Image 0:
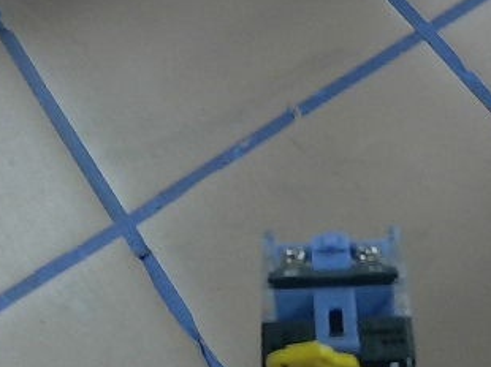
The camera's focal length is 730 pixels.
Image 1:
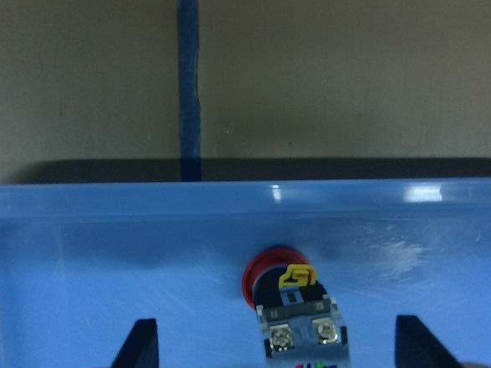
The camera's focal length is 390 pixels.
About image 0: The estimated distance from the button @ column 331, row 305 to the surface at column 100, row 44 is 39.4 centimeters.
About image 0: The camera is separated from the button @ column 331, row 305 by 16.5 centimeters.
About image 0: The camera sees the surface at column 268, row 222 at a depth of 46.0 centimeters.
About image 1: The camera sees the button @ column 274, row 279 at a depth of 16.7 centimeters.
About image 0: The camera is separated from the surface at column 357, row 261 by 17.1 centimeters.
